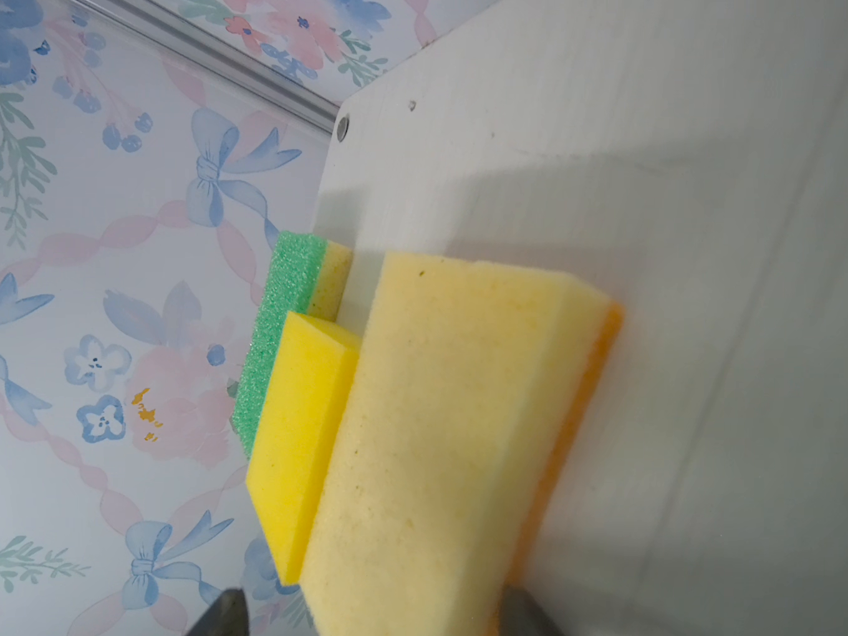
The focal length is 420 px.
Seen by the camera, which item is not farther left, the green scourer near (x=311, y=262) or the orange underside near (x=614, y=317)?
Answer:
the orange underside
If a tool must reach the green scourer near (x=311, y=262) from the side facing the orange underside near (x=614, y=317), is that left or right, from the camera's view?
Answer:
right
